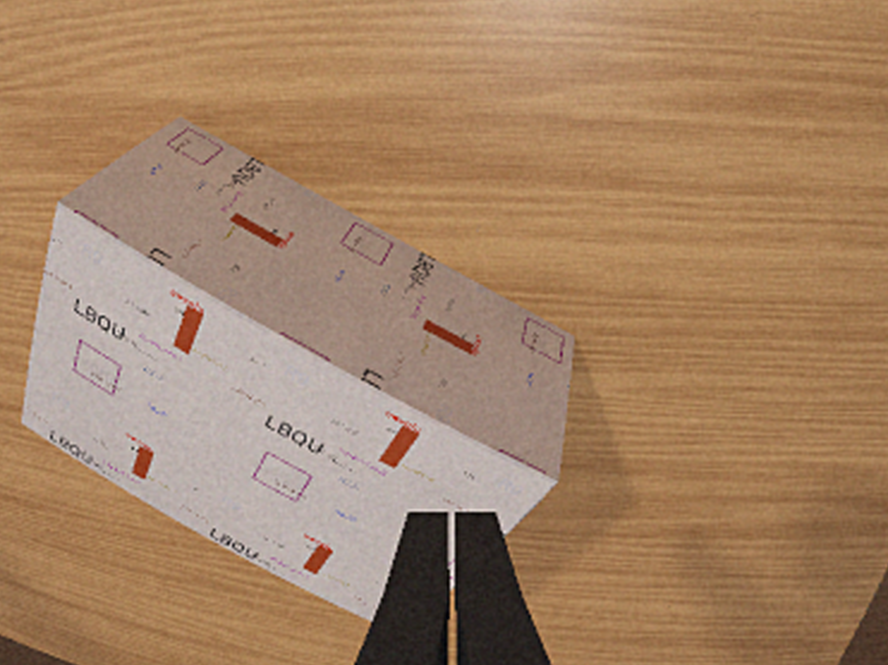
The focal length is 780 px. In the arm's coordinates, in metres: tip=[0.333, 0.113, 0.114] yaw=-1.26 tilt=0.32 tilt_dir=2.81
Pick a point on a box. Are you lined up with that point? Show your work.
Box: at (283, 367)
Where the gripper would land: (544, 158)
Offset right in the image ≈ -0.056 m
Offset up in the image ≈ -0.031 m
Image right, in the arm's axes = (cos(yaw), sin(yaw)) = (cos(-1.26), sin(-1.26)) = (0.306, -0.952)
Image up, in the arm's axes = (-sin(yaw), cos(yaw)) = (0.952, 0.306)
Move = offset right * image right + offset up * image up = -0.056 * (0.306, -0.952) + (-0.031) * (0.952, 0.306) = (-0.047, 0.044) m
New position = tip + move = (0.333, 0.113) + (-0.047, 0.044) = (0.286, 0.157) m
Length of the move = sqrt((-0.047)^2 + 0.044^2) = 0.064 m
Lined up (within 0.02 m)? 0.064 >= 0.02, so no
